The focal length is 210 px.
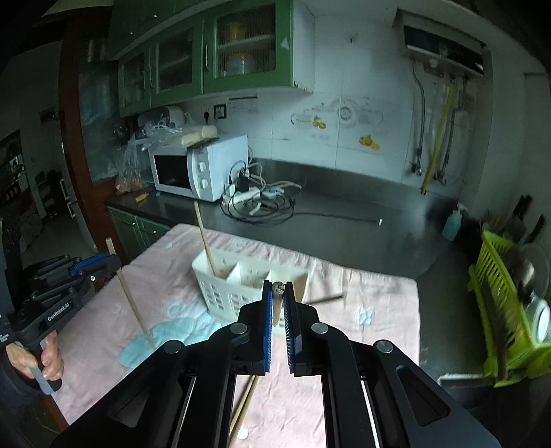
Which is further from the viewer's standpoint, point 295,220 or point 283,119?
point 283,119

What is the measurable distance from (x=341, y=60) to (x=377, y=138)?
15.51 inches

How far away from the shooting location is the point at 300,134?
931 millimetres

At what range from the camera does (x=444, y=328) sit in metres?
0.366

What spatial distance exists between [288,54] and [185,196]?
0.776 m

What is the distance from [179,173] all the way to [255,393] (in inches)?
35.40

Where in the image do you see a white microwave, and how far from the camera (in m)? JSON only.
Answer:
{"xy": [200, 167], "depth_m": 0.796}

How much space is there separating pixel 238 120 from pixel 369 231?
85.2cm

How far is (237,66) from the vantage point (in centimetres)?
65.9

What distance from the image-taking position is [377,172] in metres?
0.878

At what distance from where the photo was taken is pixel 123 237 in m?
1.104

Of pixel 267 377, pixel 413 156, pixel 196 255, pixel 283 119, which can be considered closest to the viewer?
pixel 267 377

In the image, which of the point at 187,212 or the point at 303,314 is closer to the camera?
the point at 303,314

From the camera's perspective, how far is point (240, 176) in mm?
880

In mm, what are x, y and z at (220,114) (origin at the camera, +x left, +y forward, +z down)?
(302, 1014, -664)

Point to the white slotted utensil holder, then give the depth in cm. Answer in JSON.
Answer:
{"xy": [227, 286], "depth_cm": 32.8}

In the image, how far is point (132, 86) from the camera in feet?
2.548

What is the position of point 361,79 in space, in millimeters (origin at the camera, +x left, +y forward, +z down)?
(-372, 675, -666)

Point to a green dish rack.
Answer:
(506, 310)

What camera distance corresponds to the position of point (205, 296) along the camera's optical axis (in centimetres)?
38.6
